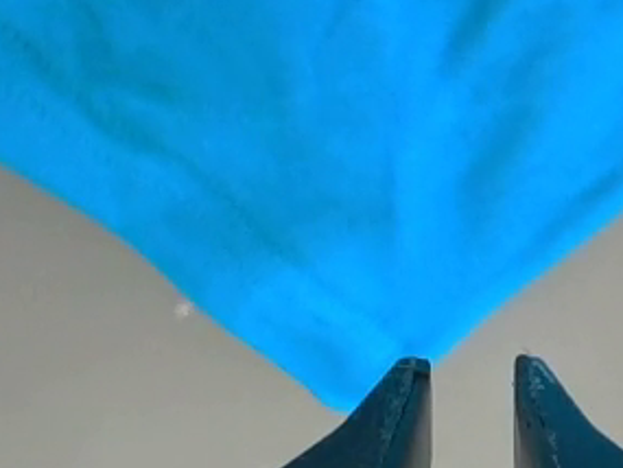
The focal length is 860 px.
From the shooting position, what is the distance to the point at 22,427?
20.9cm

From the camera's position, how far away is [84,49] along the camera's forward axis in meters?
0.166

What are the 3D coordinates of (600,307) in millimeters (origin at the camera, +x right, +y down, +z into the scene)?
(69, 17, 195)

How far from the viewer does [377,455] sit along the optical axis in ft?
0.318

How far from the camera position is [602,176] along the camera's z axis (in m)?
0.176

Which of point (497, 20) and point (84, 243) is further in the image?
point (84, 243)

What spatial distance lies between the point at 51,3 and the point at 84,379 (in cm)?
8.4

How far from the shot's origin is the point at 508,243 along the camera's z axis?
185 mm

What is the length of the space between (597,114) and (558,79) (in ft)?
0.039

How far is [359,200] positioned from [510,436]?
0.080 m

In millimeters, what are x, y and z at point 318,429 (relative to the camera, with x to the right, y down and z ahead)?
(2, 48, 211)

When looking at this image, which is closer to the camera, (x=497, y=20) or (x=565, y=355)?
(x=497, y=20)

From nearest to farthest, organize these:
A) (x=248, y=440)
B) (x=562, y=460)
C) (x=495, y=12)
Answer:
1. (x=562, y=460)
2. (x=495, y=12)
3. (x=248, y=440)

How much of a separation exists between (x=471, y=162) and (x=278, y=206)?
0.134 ft

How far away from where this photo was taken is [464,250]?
18.6 cm

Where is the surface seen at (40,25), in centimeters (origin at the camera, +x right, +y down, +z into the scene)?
(-4.7, -3.7, 16.3)

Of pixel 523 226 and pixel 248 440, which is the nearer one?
pixel 523 226

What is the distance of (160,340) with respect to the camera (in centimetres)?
19.8

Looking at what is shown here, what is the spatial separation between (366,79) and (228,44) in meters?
0.026

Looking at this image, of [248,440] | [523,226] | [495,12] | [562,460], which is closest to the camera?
[562,460]

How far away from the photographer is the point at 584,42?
162 mm

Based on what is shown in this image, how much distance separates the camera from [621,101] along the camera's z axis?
168mm
